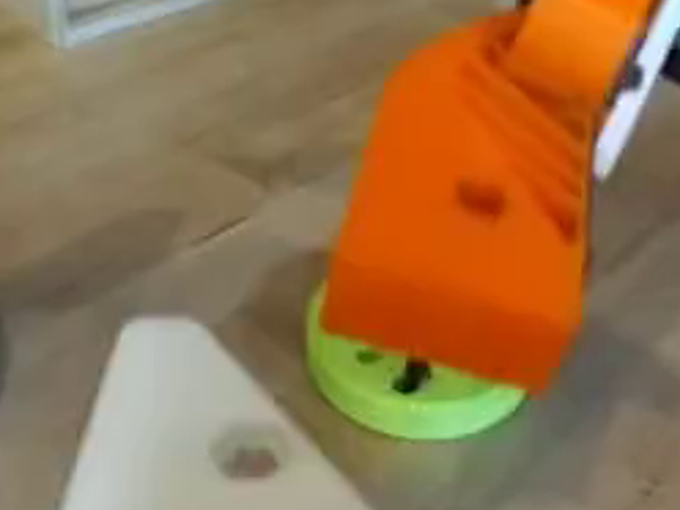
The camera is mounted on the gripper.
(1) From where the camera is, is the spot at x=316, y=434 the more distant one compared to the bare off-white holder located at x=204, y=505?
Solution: yes
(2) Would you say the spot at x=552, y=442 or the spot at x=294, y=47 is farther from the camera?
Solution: the spot at x=294, y=47
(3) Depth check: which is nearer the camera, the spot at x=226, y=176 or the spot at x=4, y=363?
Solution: the spot at x=4, y=363
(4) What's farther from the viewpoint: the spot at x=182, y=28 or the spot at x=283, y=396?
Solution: the spot at x=182, y=28
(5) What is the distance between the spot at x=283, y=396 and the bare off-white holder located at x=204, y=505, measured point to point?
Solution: approx. 28.0 centimeters
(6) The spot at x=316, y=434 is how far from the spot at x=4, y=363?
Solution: approx. 12.6 centimeters
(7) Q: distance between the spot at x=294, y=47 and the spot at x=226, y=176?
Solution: approx. 13.9 centimeters
